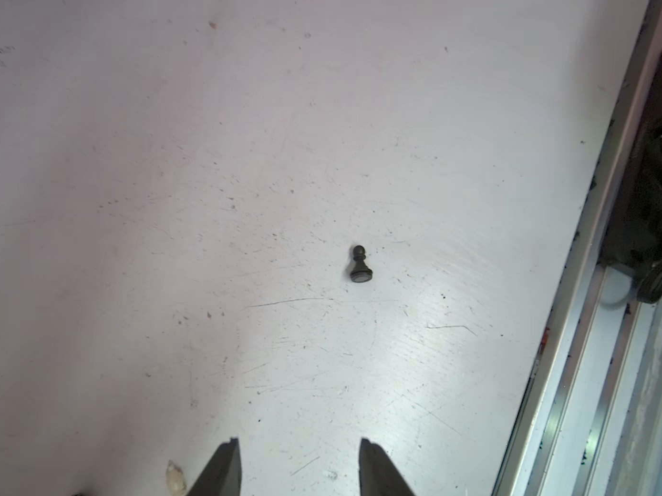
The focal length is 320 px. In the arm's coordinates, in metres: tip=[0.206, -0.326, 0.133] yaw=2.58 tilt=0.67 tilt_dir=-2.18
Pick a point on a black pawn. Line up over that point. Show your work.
Black pawn: pixel (359, 275)
Going straight down, the gripper lands at: (289, 399)
Offset right in the picture ≈ 0.049 m
Offset up in the picture ≈ 0.077 m
Picture right, in the arm's axes = (cos(yaw), sin(yaw)) = (cos(2.58), sin(2.58)) = (-0.846, 0.533)
Picture up, in the arm's axes = (-sin(yaw), cos(yaw)) = (-0.533, -0.846)
Move = offset right × picture right + offset up × picture up = 0.049 × (-0.846, 0.533) + 0.077 × (-0.533, -0.846) = (-0.082, -0.039) m
Target = tip + move = (0.206, -0.326) + (-0.082, -0.039) = (0.124, -0.365) m
Distance to move = √((-0.082)² + (-0.039)²) = 0.091 m
Lined up to begin with (within 0.02 m)? 0.091 ≥ 0.02, so no
